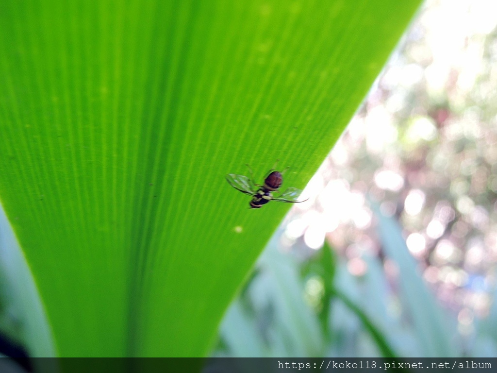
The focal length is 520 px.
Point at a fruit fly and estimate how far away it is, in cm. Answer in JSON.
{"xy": [264, 189], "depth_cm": 8.2}
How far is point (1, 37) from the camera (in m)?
0.05
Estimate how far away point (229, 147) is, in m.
0.06
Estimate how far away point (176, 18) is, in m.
0.05
